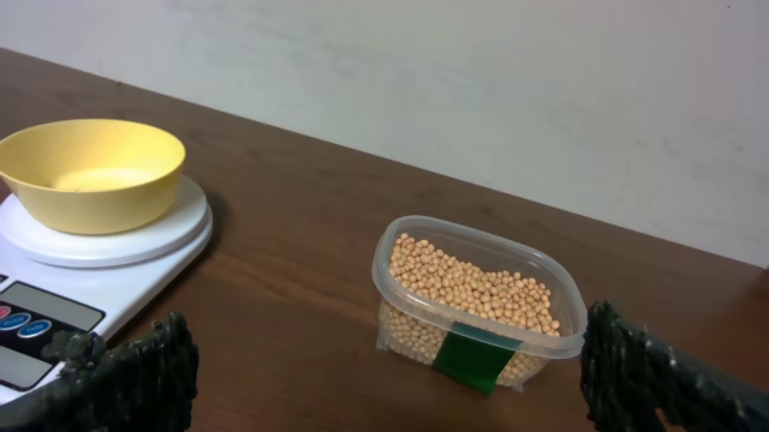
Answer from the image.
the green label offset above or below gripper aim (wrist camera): 13.8 centimetres down
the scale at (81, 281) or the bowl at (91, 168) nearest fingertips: the scale
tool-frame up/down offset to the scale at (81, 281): 8.2 centimetres down
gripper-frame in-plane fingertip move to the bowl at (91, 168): 25.0 centimetres to the left; 3.1 centimetres down
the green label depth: 27.6 centimetres
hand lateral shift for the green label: 6.3 centimetres to the right
